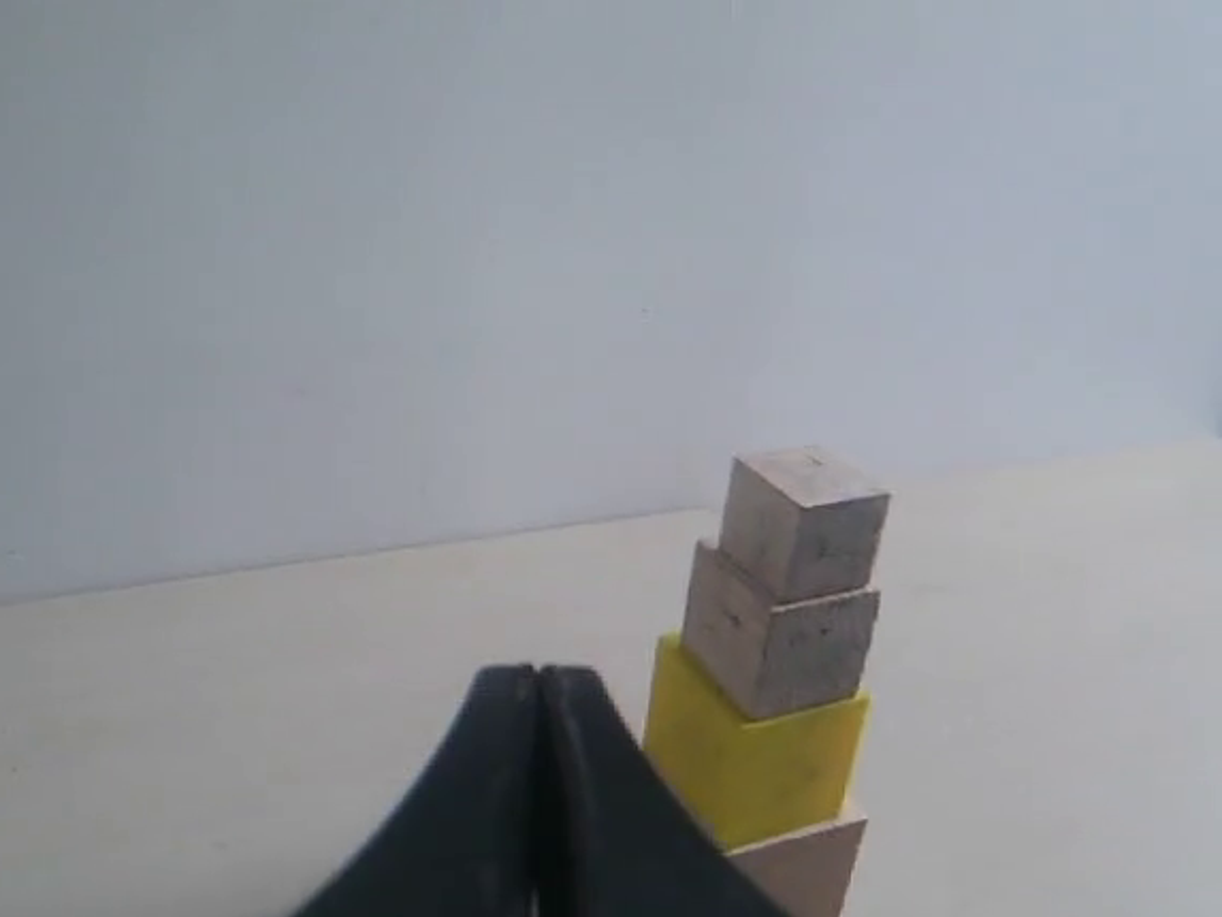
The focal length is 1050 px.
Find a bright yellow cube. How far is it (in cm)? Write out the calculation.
Position in the image: (756, 779)
Opposite edges: (647, 724), (848, 787)
Size in pixels = sqrt((848 - 647)^2 + (787 - 724)^2) = 211 px
Actual size ≈ 8.2 cm
Depth = focal length * actual size / size in pixels = 1050 * 8.2 / 211 = 40.8 cm
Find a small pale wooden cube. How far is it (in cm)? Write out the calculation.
Position in the image: (802, 523)
Opposite edges: (726, 509), (879, 540)
Size in pixels = sqrt((879 - 726)^2 + (540 - 509)^2) = 156 px
Actual size ≈ 5.3 cm
Depth = focal length * actual size / size in pixels = 1050 * 5.3 / 156 = 35.7 cm
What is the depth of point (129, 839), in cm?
49.2
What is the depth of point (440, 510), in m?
0.73
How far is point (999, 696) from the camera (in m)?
0.63
